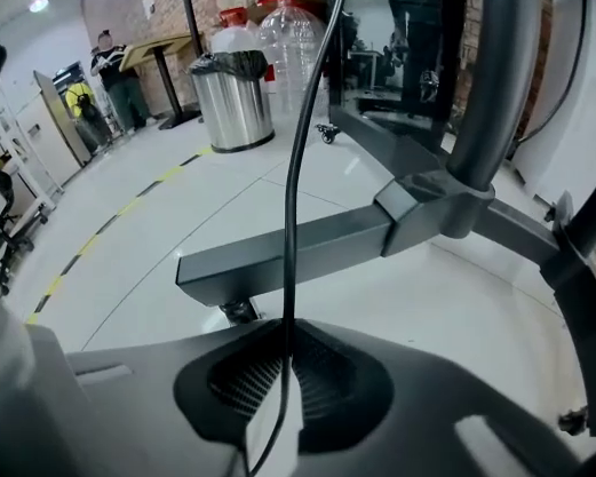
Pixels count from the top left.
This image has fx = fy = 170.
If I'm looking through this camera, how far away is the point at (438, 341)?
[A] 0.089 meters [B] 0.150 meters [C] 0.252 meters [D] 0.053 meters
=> [B]
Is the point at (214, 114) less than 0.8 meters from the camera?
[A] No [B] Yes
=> [B]
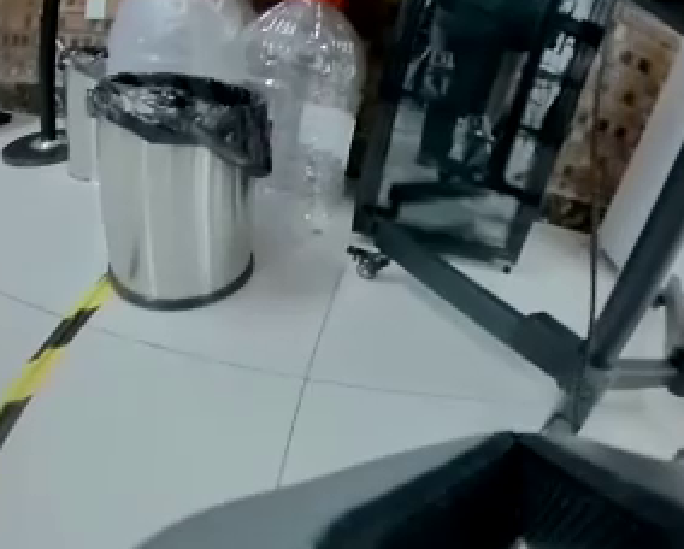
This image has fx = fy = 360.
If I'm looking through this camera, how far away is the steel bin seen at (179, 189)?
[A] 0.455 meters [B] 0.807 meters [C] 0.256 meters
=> [A]
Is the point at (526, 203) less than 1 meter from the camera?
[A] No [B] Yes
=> [B]
